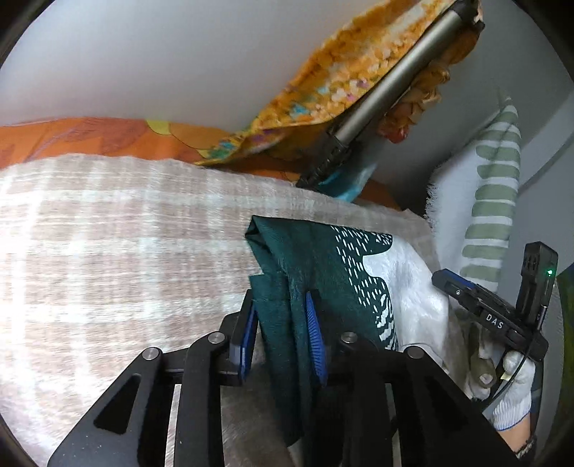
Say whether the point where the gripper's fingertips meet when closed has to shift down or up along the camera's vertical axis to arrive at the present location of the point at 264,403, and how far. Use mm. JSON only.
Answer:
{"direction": "down", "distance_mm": 62}

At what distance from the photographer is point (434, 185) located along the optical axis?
1.101 feet

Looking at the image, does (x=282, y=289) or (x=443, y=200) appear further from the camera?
(x=443, y=200)

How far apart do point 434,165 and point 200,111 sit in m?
0.420

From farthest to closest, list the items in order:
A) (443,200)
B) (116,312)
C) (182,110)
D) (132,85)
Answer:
(443,200) > (182,110) > (132,85) > (116,312)

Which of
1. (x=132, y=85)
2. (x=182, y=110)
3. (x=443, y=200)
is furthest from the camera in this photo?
(x=443, y=200)

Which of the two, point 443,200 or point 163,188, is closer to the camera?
point 163,188

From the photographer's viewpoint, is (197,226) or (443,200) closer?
(197,226)

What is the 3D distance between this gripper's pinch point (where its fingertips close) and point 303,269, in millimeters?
21

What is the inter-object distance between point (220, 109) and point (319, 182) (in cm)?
12.8

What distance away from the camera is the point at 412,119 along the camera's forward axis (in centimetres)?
17.1

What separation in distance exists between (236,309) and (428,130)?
37.3 centimetres

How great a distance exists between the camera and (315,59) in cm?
13.9

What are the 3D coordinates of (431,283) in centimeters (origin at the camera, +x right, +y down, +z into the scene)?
(16.3, 5.0, 19.7)

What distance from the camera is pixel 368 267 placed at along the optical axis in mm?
165

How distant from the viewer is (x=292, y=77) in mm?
165

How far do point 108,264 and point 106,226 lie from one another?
2.4 centimetres

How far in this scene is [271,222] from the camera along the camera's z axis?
146 millimetres

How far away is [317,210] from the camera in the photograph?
0.683 ft

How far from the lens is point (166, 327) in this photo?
0.102m

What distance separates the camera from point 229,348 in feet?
0.243

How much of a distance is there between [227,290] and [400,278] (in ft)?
0.526

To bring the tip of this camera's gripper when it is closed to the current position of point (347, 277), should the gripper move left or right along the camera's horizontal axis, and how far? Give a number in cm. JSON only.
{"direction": "right", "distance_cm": 4.7}

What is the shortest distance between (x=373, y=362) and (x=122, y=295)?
0.412ft

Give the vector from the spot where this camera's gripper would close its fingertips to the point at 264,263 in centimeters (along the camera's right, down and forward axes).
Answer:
(-1.1, -1.8, 1.0)

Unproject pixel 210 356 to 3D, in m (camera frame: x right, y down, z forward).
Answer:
(-0.025, 0.041, 0.066)

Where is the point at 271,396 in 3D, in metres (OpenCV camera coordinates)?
(-0.007, 0.094, 0.106)
